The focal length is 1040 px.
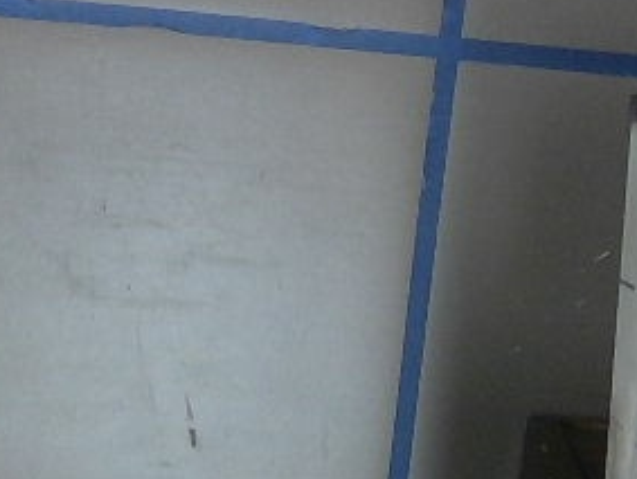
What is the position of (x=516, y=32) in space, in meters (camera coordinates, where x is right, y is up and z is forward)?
(0.090, 0.093, 0.485)

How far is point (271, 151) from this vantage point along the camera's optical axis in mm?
495

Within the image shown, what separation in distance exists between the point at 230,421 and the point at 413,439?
0.292 ft

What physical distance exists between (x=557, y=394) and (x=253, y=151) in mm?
184

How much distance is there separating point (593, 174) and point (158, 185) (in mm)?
202

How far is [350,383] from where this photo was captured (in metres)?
0.50

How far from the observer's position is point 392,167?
19.35 inches

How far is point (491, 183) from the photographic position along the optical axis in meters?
0.49

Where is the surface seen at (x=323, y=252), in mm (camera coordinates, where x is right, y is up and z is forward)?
(2, -7, 495)

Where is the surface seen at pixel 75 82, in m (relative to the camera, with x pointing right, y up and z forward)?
(-0.113, 0.073, 0.498)

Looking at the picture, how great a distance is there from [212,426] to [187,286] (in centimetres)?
6.9

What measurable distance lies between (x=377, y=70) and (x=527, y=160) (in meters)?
0.08

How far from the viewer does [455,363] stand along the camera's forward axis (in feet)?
1.62

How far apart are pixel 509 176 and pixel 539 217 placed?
2.3cm

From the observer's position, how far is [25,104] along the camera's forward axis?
19.69 inches

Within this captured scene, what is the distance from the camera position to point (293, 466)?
1.646 ft

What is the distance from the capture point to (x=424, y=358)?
19.47 inches

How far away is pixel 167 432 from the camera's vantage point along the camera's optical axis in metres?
0.50
